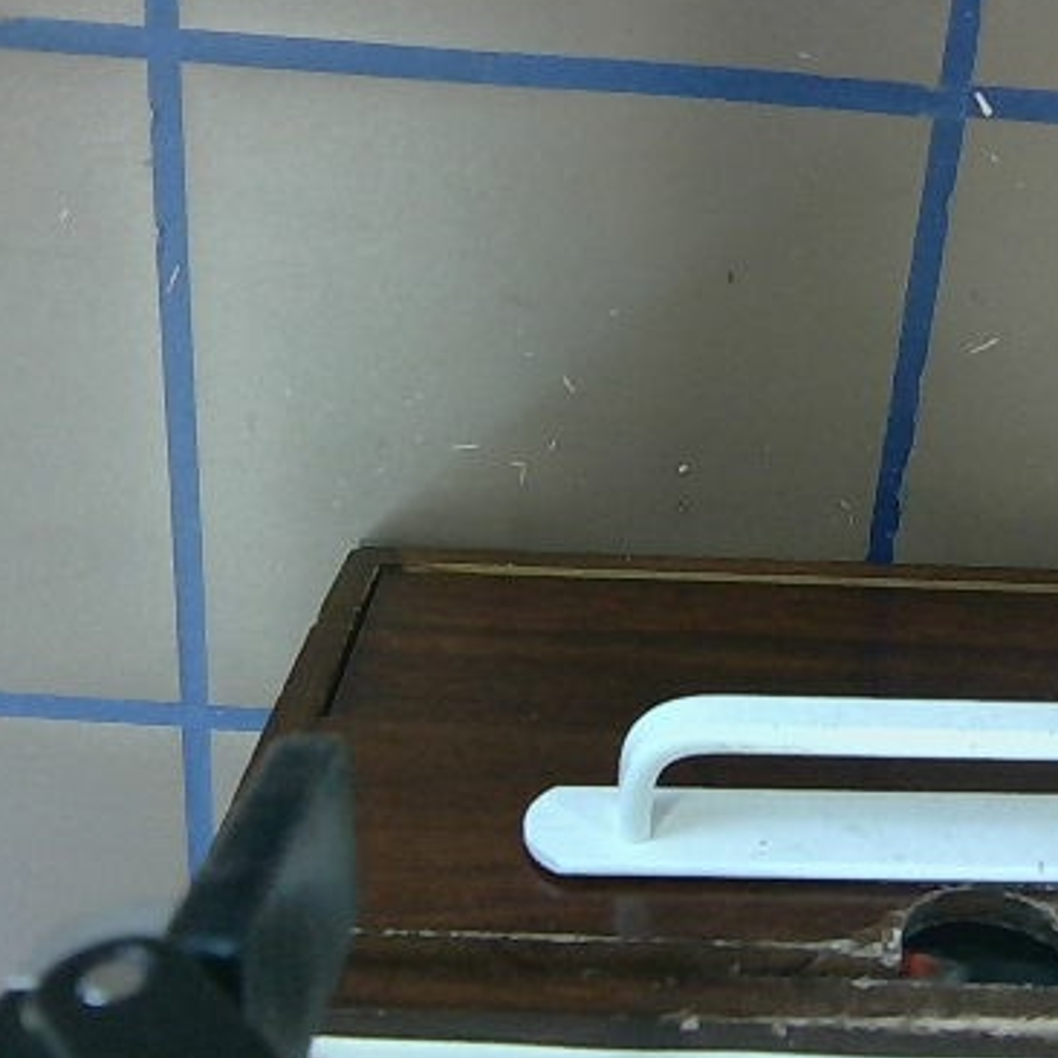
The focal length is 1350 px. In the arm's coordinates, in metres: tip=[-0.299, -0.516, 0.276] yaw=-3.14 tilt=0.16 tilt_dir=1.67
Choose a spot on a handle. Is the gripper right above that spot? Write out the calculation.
Handle: pixel (859, 727)
Where the gripper would land: (697, 221)
Offset right in the picture ≈ 0.031 m
Offset up in the picture ≈ -0.078 m
Picture right, in the arm's axes = (cos(yaw), sin(yaw)) = (cos(-3.14), sin(-3.14)) = (-1.000, -0.002)
Picture up, in the arm's axes = (-sin(yaw), cos(yaw)) = (0.002, -1.000)
Move = offset right × picture right + offset up × picture up = 0.031 × (-1.000, -0.002) + (-0.078) × (0.002, -1.000) = (-0.031, 0.078) m
Target = tip + move = (-0.299, -0.516) + (-0.031, 0.078) = (-0.330, -0.438) m
Length of the move = √((-0.031)² + 0.078²) = 0.084 m
Lined up (within 0.02 m)? 0.084 ≥ 0.02, so no
